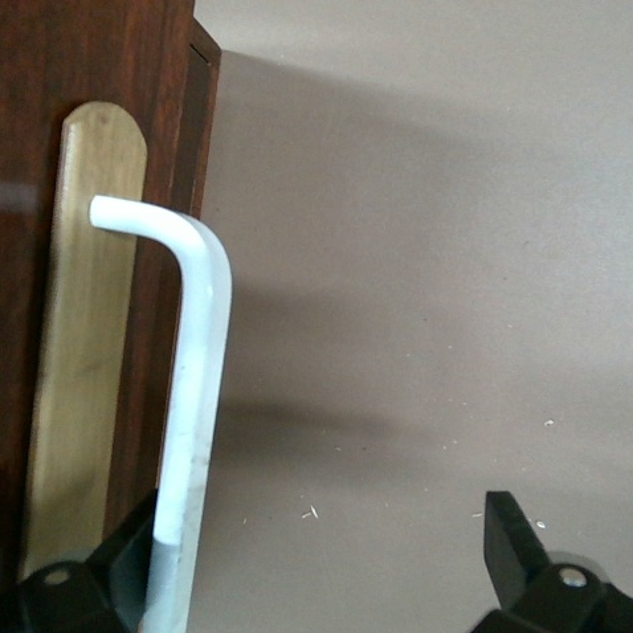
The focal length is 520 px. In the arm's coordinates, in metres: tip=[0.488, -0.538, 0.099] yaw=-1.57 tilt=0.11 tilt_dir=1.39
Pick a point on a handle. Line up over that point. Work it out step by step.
Handle: pixel (197, 250)
Going straight down, the gripper lands at: (369, 426)
Offset right in the picture: about -0.021 m
Offset up in the picture: about 0.082 m
Picture right, in the arm's axes = (cos(yaw), sin(yaw)) = (cos(-1.57), sin(-1.57)) = (0.001, -1.000)
Picture up, in the arm's axes = (-sin(yaw), cos(yaw)) = (1.000, 0.001)
Move = offset right * picture right + offset up * picture up = -0.021 * (0.001, -1.000) + 0.082 * (1.000, 0.001) = (0.082, 0.021) m
Target = tip + move = (0.488, -0.538) + (0.082, 0.021) = (0.570, -0.517) m
Distance to move = sqrt(0.082^2 + 0.021^2) = 0.085 m
Lined up before moving (within 0.02 m)? 0.085 >= 0.02, so no
